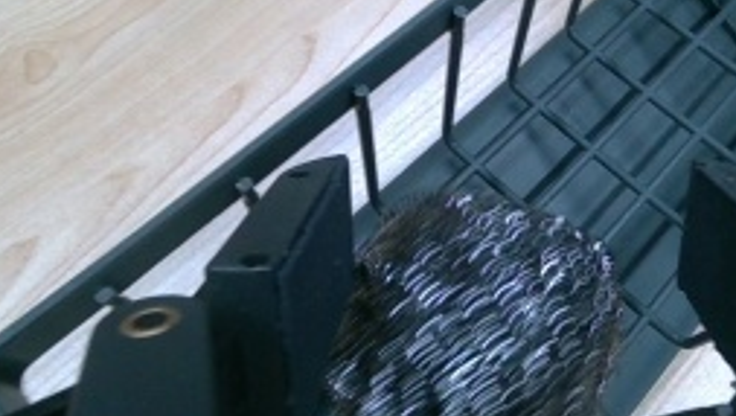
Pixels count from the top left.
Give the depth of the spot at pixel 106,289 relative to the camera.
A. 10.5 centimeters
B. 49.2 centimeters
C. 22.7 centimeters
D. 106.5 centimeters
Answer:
A
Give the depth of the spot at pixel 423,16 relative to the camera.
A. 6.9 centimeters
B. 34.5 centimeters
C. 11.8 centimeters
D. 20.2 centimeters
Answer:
C
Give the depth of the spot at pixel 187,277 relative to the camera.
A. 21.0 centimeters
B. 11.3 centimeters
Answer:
A
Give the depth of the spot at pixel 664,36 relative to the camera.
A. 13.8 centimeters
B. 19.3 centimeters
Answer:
B
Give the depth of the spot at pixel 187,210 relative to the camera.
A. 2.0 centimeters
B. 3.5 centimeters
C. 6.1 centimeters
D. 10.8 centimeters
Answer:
D
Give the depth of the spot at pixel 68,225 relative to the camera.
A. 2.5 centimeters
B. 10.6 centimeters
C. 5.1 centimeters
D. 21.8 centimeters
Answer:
D
